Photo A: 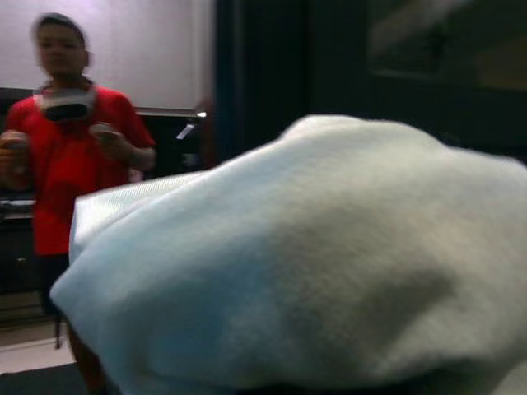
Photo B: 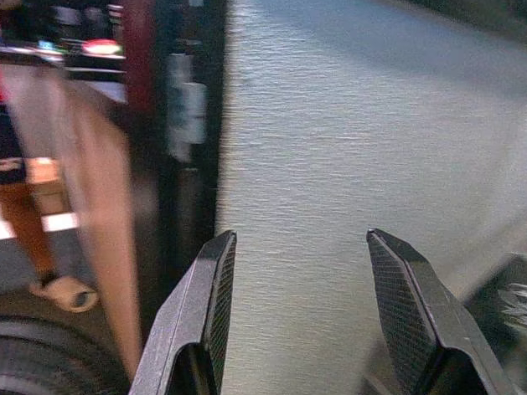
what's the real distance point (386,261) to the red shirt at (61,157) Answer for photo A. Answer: 1138 millimetres
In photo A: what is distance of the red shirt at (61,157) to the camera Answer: 998 millimetres
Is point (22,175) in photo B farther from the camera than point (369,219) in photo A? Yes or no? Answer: Yes
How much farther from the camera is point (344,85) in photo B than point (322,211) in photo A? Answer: 238 millimetres
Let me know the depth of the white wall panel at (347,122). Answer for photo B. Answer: 322 millimetres
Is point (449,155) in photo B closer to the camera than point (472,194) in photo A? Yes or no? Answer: No
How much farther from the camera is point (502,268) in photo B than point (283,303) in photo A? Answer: 161 millimetres
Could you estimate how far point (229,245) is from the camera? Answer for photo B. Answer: 96 millimetres
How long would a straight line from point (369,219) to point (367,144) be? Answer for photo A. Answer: 14 millimetres
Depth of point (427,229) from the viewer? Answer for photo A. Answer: 60 millimetres
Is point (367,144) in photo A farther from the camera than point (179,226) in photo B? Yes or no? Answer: No
